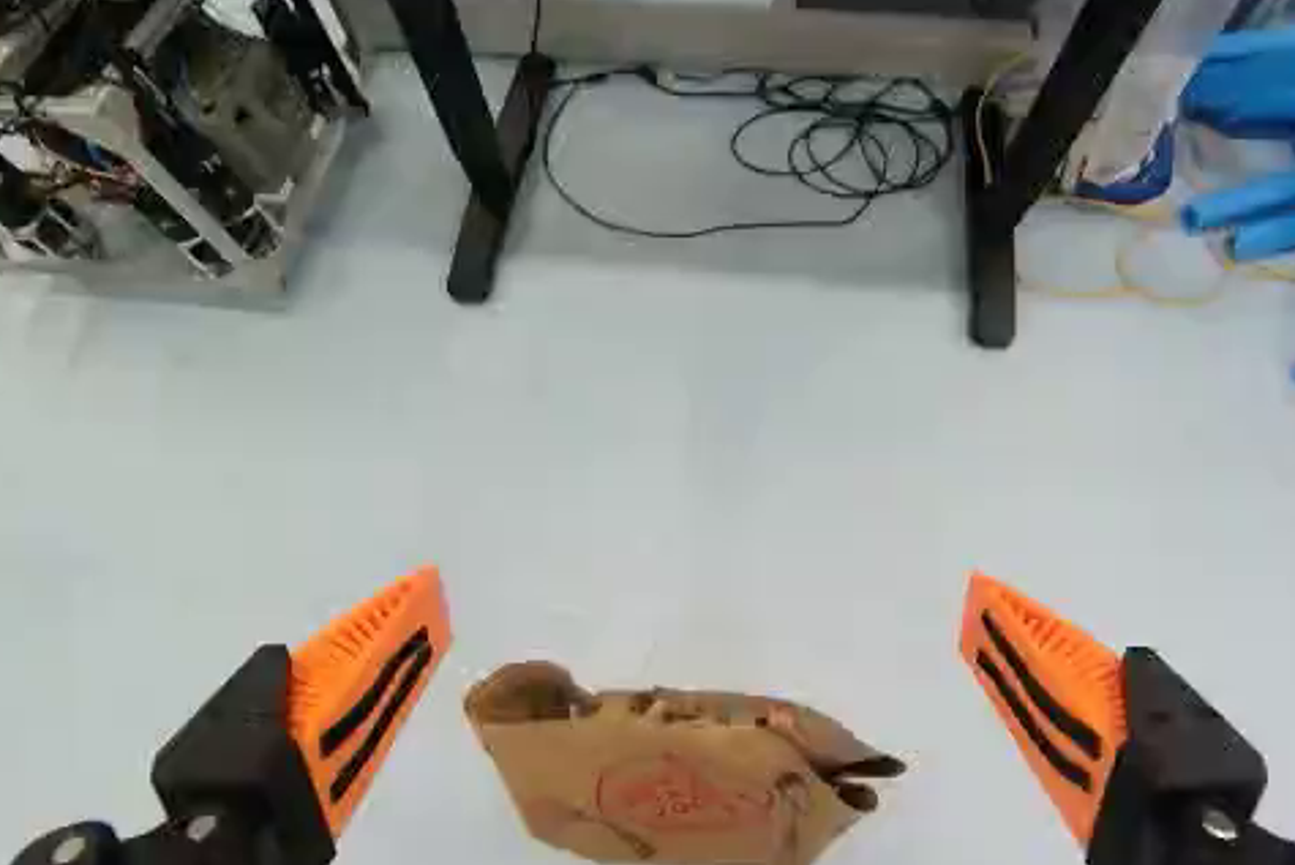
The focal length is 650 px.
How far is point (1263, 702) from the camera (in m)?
0.845
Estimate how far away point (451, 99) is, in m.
0.914
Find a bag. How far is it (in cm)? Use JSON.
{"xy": [674, 787], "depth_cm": 61.2}
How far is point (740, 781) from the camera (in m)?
0.598
